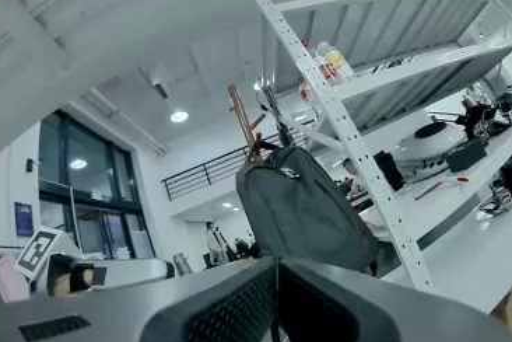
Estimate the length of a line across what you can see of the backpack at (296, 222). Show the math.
Physical size ≈ 25.7 cm
Edge pixels: (261, 249), (340, 190)
Apparent size = √((340 - 261)² + (249 - 190)²) = 99 px
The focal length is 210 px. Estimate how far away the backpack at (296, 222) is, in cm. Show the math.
Depth = focal length · physical size / apparent size = 210 · 25.7 / 99 = 54.5 cm
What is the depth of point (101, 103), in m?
3.790
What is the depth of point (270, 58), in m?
0.986
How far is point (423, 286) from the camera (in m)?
0.405
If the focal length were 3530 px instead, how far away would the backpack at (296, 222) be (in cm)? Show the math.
Depth = focal length · physical size / apparent size = 3530 · 25.7 / 99 = 916.4 cm
